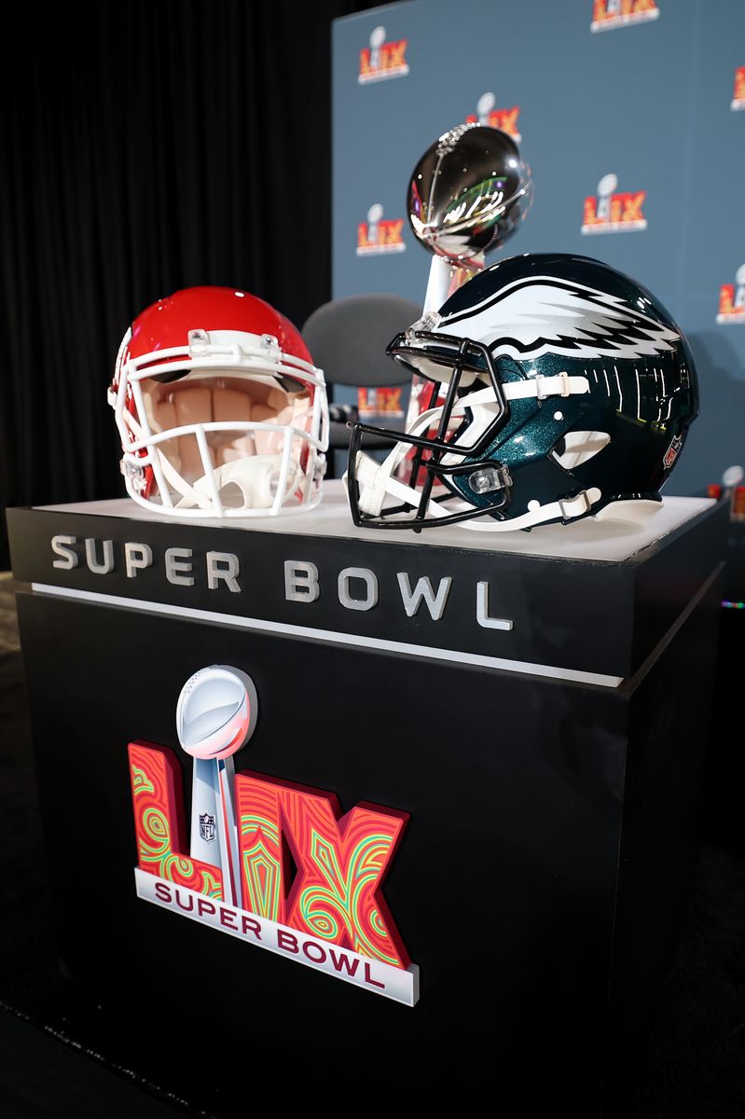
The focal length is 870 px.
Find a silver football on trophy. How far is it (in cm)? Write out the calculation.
Pixel: (469, 192)
Opposite edges: (437, 255), (499, 129)
Apparent size = √((499 - 437)² + (255 - 129)²) = 140 px
Actual size ≈ 18.8 cm
Depth = focal length × actual size / apparent size = 870 × 18.8 / 140 = 116.8 cm
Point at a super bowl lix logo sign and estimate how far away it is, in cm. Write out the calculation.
Pixel: (267, 849)
Opposite edges: (132, 742), (418, 997)
Apparent size = √((418 - 132)² + (997 - 742)²) = 383 px
Actual size ≈ 39.2 cm
Depth = focal length × actual size / apparent size = 870 × 39.2 / 383 = 89.0 cm
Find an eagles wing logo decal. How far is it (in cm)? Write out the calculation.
Pixel: (561, 321)
Opposite edges: (443, 317), (678, 335)
Apparent size = √((678 - 443)² + (335 - 317)²) = 236 px
Actual size ≈ 22.8 cm
Depth = focal length × actual size / apparent size = 870 × 22.8 / 236 = 84.1 cm
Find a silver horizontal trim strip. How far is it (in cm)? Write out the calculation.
Pixel: (336, 637)
Opposite edges: (32, 583), (622, 682)
Apparent size = √((622 - 32)² + (682 - 583)²) = 598 px
Actual size ≈ 56.1 cm
Depth = focal length × actual size / apparent size = 870 × 56.1 / 598 = 81.6 cm
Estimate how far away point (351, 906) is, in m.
0.851
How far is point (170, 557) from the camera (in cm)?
92.4
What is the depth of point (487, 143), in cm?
115.9
